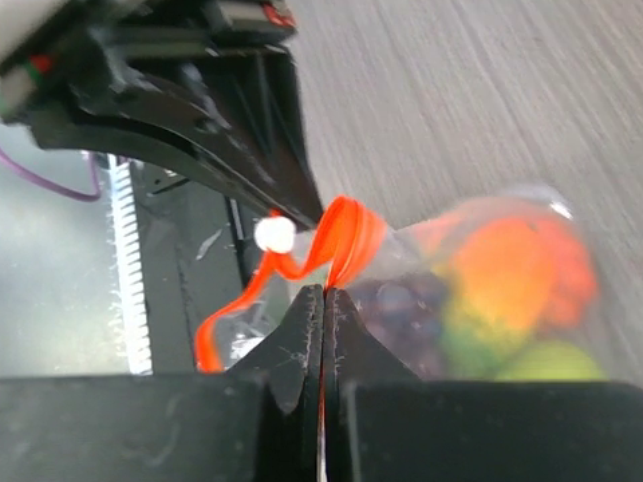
the point at column 64, row 351 to the point at column 461, row 139 straight line (cm) ... 43.0
the point at column 579, row 336 to the point at column 83, row 74 straight line (cm) ... 33.3
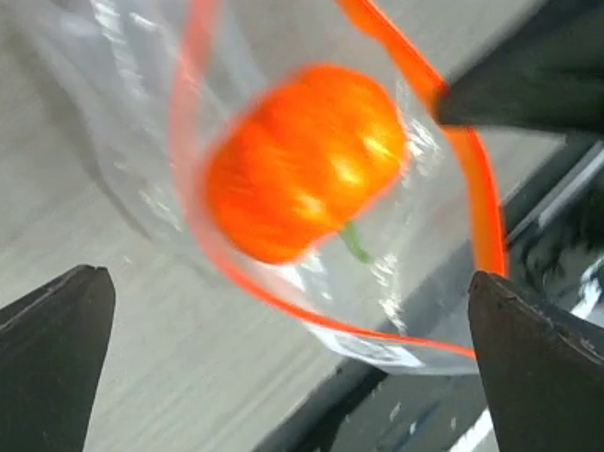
the point at column 490, row 251 to the point at column 17, row 340 straight line (cm) ... 19.2
the point at column 83, row 33 to the point at column 353, row 438 straight line (cm) ... 36.4
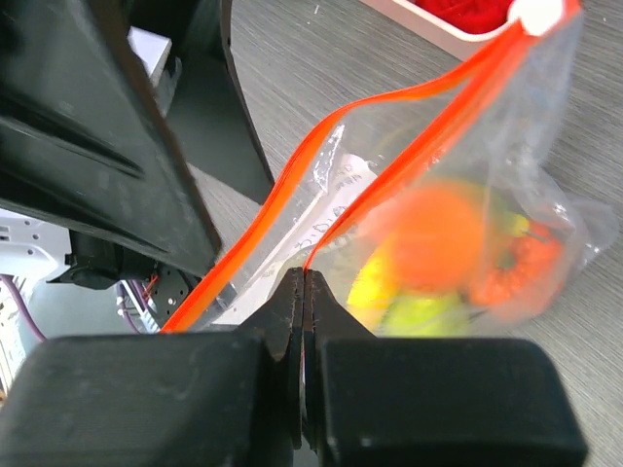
the point at column 523, row 357 to the point at column 76, row 219 straight line (cm) ... 11.8
the point at column 438, row 56 to the point at column 409, row 46 straight line (cm) ... 3.6
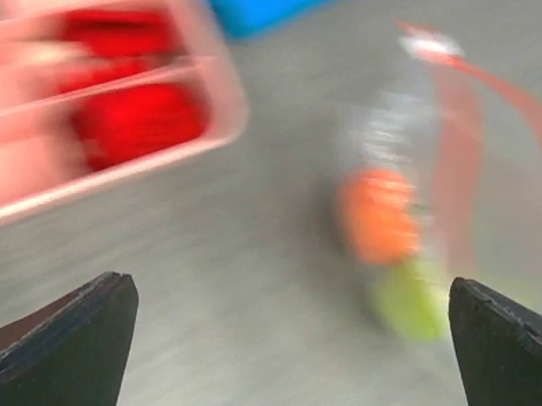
the point at column 367, row 383 to the point at column 240, row 135 straight line (cm) ... 24.7
the point at column 460, row 41 to the point at column 174, row 335 straight line (cm) ... 43.2
